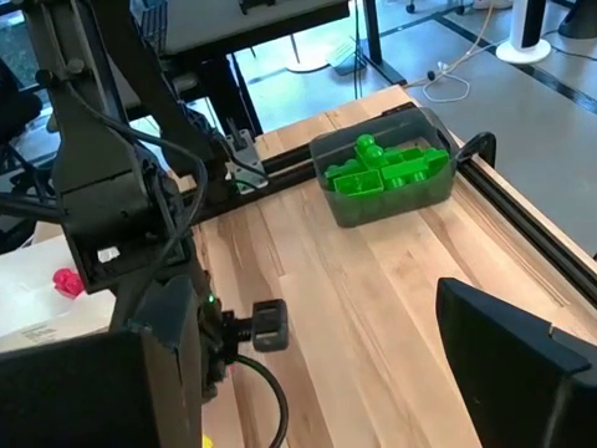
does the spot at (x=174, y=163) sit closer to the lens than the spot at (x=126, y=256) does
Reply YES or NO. NO
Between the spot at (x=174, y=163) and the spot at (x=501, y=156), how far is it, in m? 1.662 meters
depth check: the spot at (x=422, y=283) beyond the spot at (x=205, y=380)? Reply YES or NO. YES
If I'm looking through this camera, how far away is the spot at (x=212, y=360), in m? 0.359 meters
